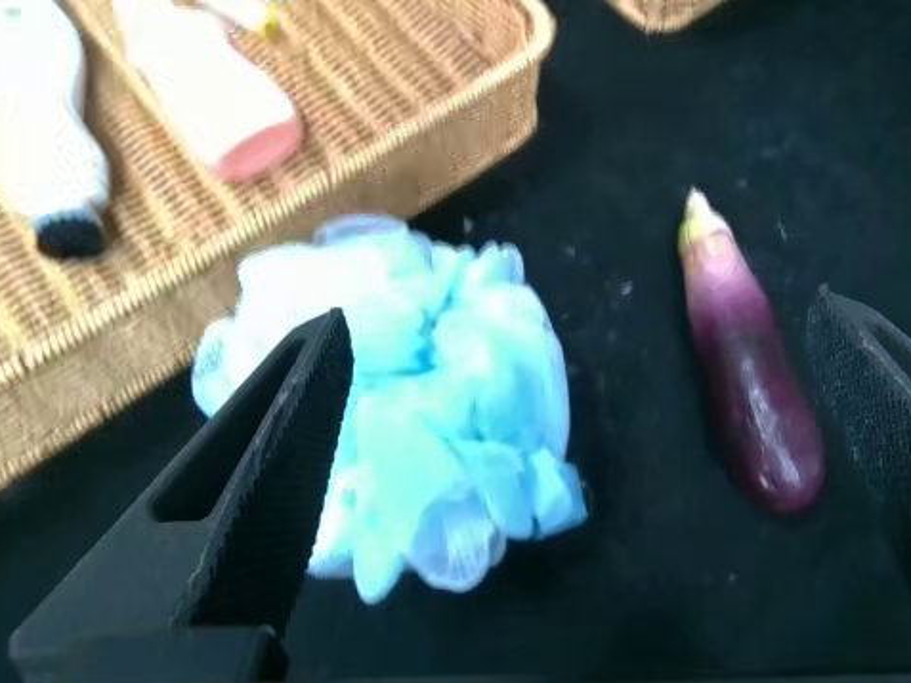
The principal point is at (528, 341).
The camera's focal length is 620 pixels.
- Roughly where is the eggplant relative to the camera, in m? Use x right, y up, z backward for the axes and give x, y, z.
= 0.101, -0.014, -0.279
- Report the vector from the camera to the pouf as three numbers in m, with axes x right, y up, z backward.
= -0.037, -0.022, -0.190
